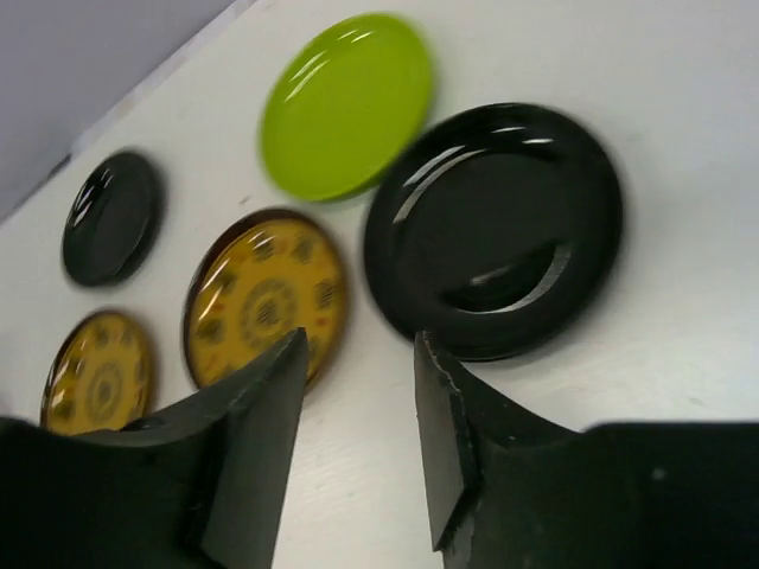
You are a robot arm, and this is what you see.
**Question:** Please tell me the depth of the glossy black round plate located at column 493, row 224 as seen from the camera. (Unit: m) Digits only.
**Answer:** 0.262

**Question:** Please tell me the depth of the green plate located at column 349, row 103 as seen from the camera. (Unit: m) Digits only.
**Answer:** 0.345

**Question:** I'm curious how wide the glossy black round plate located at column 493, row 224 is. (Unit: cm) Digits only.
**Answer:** 14.5

